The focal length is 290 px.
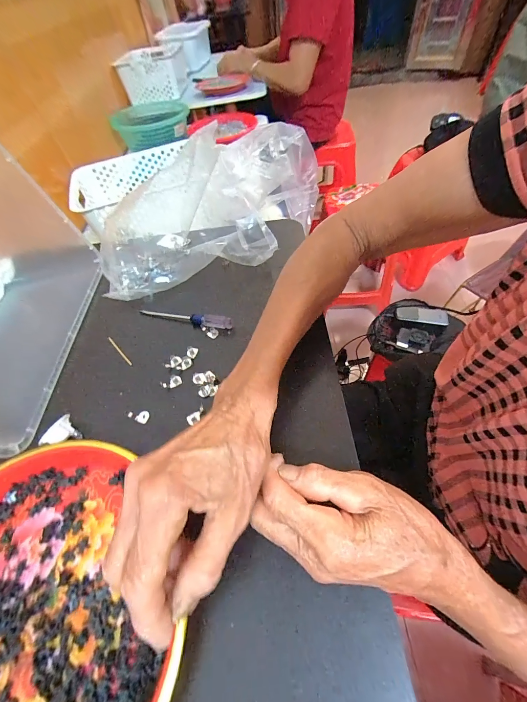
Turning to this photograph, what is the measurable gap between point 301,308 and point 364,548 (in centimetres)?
16.7

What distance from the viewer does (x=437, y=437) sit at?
348 millimetres

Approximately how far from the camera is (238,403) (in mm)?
193

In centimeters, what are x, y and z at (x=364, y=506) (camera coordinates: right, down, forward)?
(6.1, 9.4, 17.2)

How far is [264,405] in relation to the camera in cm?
19.4

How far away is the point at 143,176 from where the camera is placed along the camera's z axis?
72.1 cm

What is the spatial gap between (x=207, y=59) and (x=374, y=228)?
69.24 inches

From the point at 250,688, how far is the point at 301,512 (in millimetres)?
722

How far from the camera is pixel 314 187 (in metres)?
0.525

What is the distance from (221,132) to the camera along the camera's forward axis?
1068 mm

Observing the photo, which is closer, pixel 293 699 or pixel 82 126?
pixel 293 699

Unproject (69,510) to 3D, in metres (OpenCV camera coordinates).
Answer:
(-0.160, 0.132, 0.235)

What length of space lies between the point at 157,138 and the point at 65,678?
121.6cm

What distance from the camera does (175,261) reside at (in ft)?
1.389

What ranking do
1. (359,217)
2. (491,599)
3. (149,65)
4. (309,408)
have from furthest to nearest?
(149,65) → (309,408) → (359,217) → (491,599)

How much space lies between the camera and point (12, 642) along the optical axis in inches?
7.56

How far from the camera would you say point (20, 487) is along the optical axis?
0.248m

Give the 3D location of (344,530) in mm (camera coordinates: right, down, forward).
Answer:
(45, 100, 159)

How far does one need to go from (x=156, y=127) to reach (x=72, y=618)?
45.22 inches

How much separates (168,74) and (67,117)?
0.478m

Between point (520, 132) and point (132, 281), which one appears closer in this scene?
point (520, 132)

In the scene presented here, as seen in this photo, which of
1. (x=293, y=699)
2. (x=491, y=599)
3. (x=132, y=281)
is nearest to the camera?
(x=491, y=599)

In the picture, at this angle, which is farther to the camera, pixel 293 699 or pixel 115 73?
pixel 115 73
